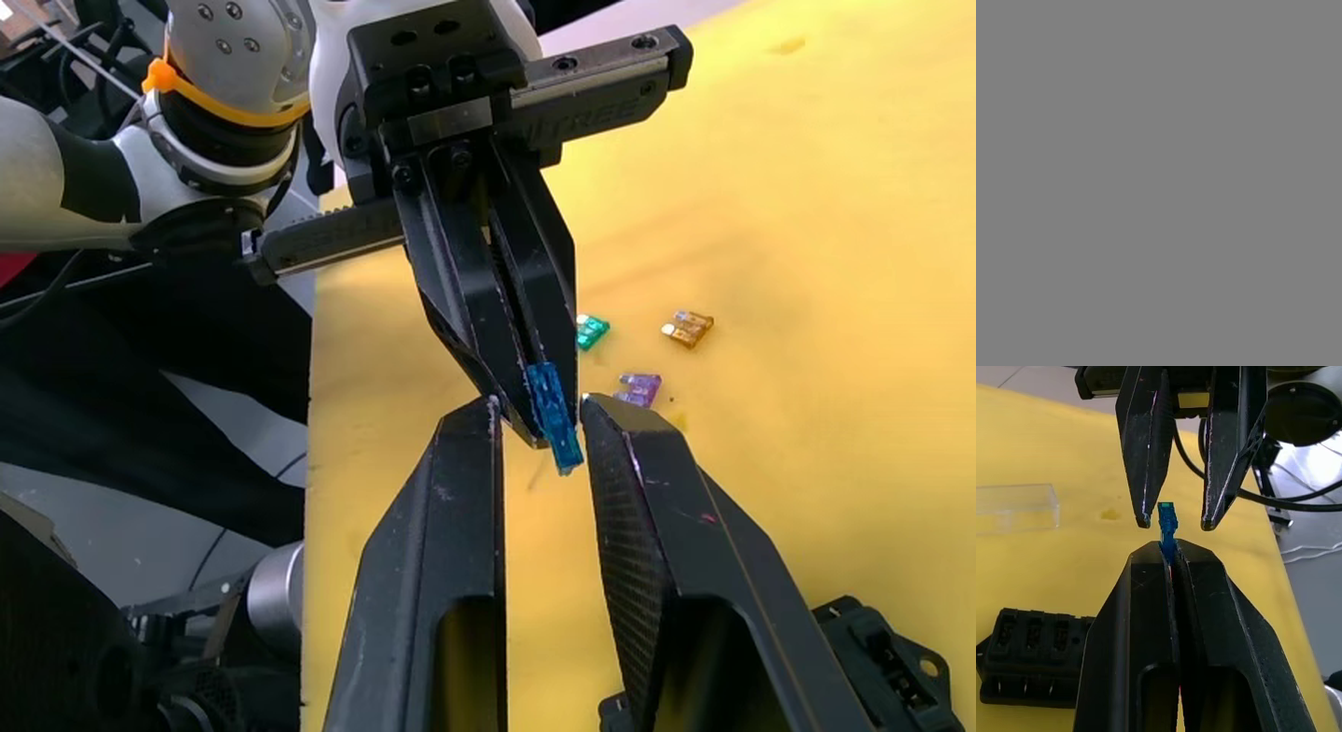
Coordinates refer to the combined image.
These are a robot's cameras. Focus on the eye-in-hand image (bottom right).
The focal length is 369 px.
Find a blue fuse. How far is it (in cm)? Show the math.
Pixel: (1166, 522)
Edges: (1167, 502), (1170, 563)
Size in the image = sqrt((1170 - 1167)^2 + (563 - 502)^2) = 61 px
True size ≈ 1.5 cm
Depth = focal length * true size / size in the image = 369 * 1.5 / 61 = 9.1 cm
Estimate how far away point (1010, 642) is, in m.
0.19
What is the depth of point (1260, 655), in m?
0.06
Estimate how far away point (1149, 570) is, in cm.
7.3
